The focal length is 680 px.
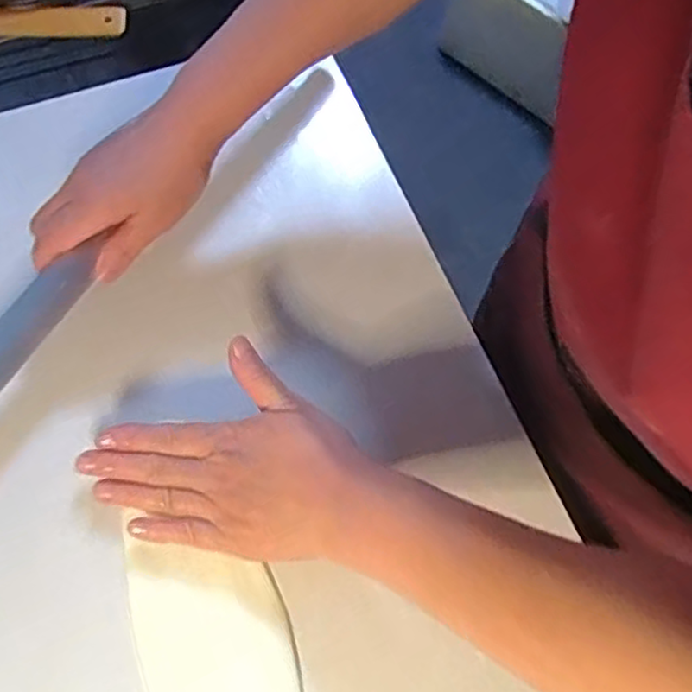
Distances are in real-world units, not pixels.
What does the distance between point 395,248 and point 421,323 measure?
0.064 metres

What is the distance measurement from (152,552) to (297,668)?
11.2cm

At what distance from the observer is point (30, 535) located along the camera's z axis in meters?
0.442

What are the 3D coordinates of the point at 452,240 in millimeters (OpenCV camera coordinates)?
(261, -277, 1741)

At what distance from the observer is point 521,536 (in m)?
0.341

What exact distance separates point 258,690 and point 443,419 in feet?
0.676

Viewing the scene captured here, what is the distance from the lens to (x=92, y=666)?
0.433m

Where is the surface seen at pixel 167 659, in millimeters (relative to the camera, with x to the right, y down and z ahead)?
(-113, 190, 436)

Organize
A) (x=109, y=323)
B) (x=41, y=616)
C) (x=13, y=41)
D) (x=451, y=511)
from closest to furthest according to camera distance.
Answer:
1. (x=451, y=511)
2. (x=41, y=616)
3. (x=109, y=323)
4. (x=13, y=41)

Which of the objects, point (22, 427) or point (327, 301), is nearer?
point (22, 427)

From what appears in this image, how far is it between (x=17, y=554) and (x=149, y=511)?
9.3 centimetres

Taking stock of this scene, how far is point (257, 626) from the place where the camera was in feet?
1.437

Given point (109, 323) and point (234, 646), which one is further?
point (109, 323)

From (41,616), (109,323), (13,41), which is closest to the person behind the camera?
(41,616)

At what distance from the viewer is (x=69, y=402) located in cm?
46.7

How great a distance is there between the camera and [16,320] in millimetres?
424

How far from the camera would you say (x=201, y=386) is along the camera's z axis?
483 mm

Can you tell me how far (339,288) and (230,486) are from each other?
17.4cm

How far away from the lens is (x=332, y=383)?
1.616 feet

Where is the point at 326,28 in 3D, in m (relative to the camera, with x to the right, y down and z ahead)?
(-0.013, -0.195, 0.399)

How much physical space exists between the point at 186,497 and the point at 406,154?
54.33 inches

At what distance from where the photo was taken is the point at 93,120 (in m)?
0.584
